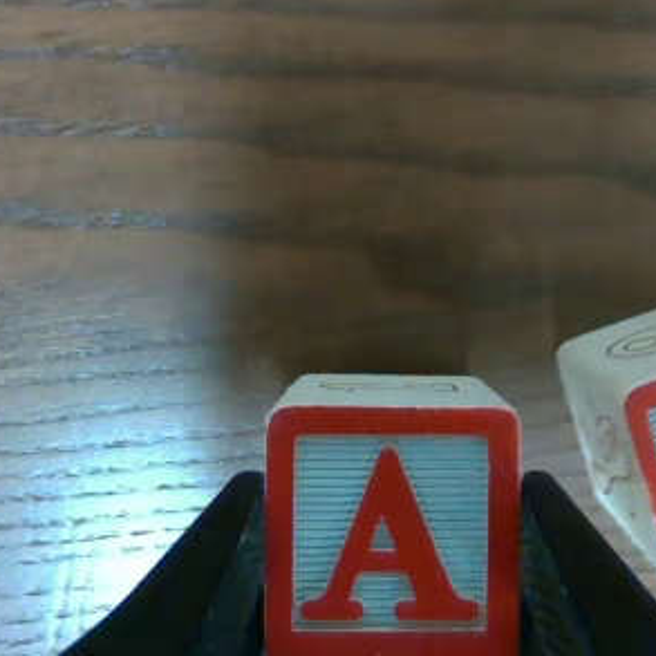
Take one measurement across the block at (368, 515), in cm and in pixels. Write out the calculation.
Real size ≈ 2.9 cm
Endpoints: (268, 514), (519, 517)
Size in the image = √((519 - 268)² + (517 - 514)²) = 251 px
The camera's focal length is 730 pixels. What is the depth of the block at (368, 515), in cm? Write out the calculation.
Depth = focal length · real size / size in the image = 730 · 2.9 / 251 = 8.4 cm
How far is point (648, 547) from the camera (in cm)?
10.3
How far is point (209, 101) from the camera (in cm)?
11.8
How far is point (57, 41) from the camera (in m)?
0.116
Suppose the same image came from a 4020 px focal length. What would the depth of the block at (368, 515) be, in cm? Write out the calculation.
Depth = focal length · real size / size in the image = 4020 · 2.9 / 251 = 46.4 cm
